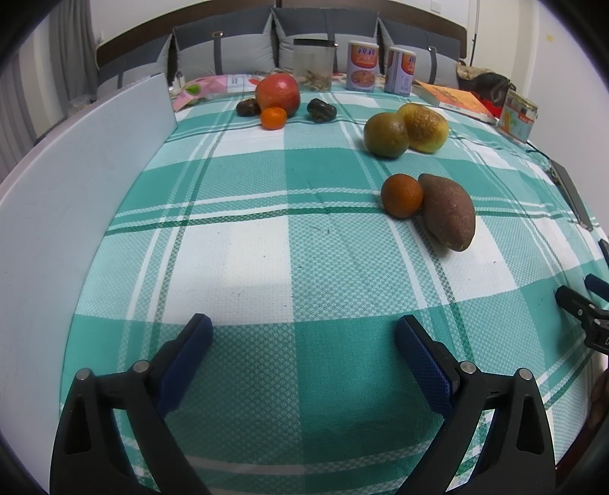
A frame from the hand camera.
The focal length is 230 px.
Input: Give me the range from the camera to the point at (x=264, y=104). Report lengths in m. Answer in JSON.
Output: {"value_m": 0.258}
Input: Give me the range from the camera to the point at (x=473, y=118). Report lengths in m. Answer in JSON.
Output: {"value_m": 0.384}
Input: Give me the range from the camera to the green-and-white checked cloth at (x=267, y=263). Report lengths in m. Answer in JSON.
Output: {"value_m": 0.137}
